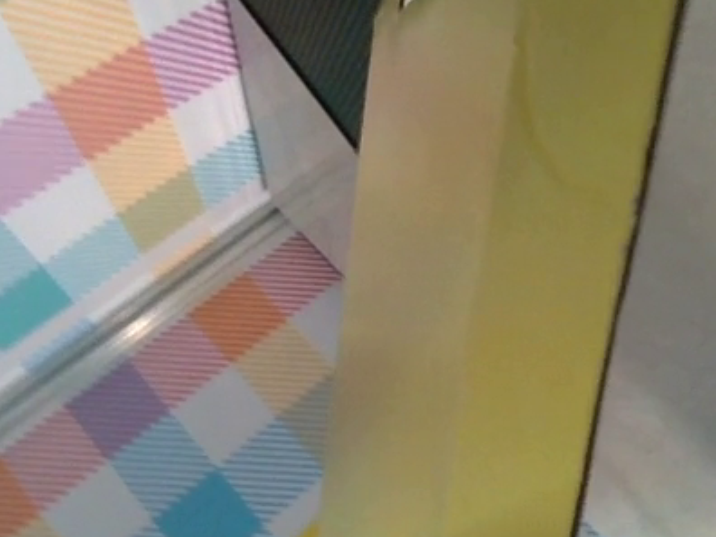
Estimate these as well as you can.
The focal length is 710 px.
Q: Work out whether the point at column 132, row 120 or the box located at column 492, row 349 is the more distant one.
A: The point at column 132, row 120
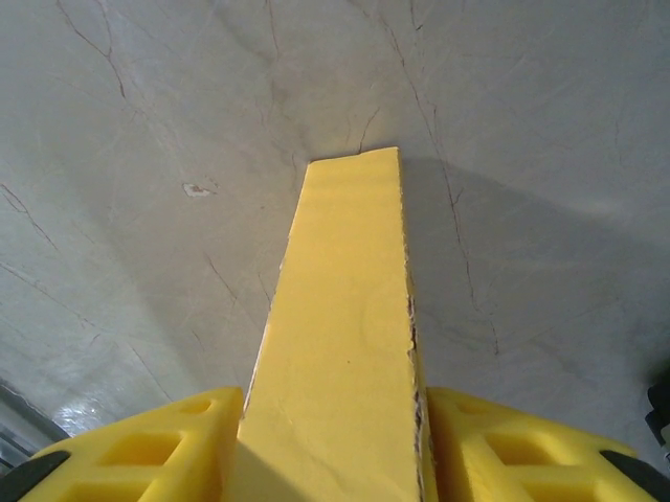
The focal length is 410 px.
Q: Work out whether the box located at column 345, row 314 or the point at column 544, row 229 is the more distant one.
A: The point at column 544, row 229
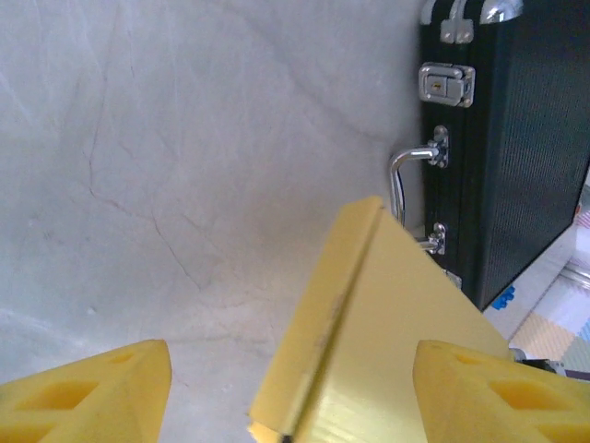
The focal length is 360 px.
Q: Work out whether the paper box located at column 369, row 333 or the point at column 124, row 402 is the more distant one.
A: The paper box located at column 369, row 333
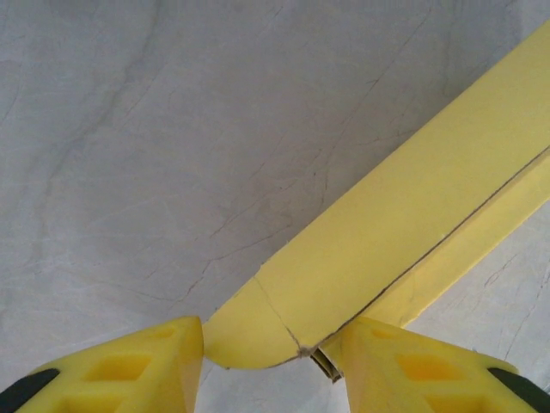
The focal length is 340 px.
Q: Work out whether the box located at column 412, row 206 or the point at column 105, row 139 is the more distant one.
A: The point at column 105, row 139
